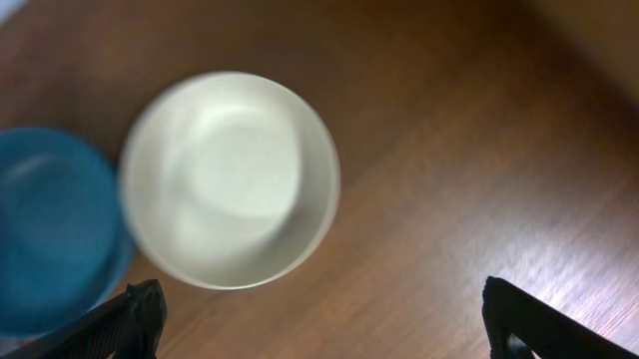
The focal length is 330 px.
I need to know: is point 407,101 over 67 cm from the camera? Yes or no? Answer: No
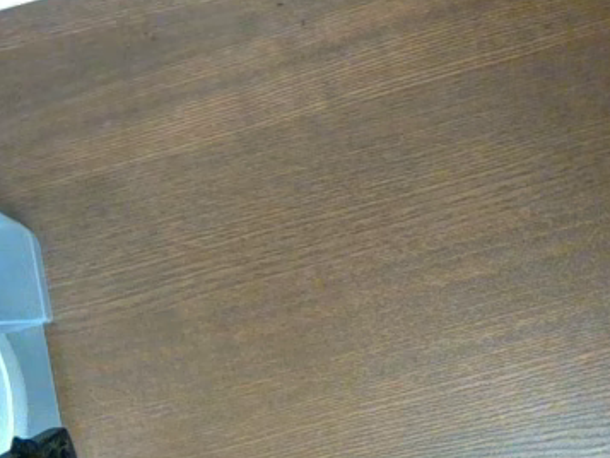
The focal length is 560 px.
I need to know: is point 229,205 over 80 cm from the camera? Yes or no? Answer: No
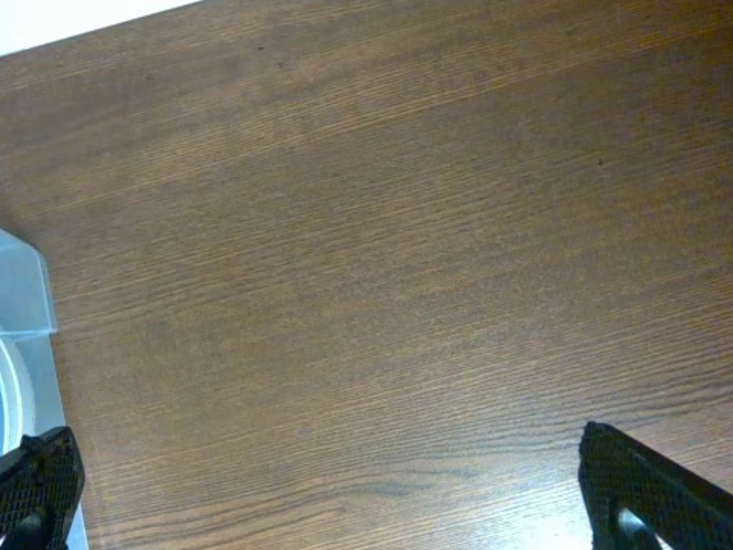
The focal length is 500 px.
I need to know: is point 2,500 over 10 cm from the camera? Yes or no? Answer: No
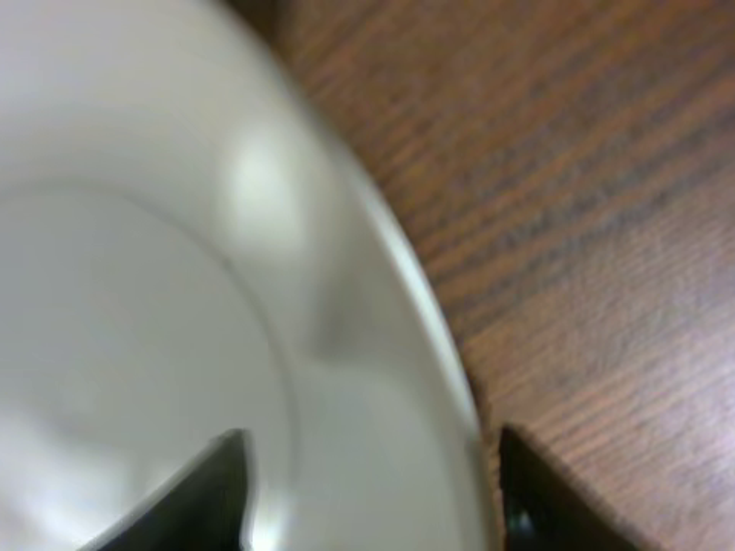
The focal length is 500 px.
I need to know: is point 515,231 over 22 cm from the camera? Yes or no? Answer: No
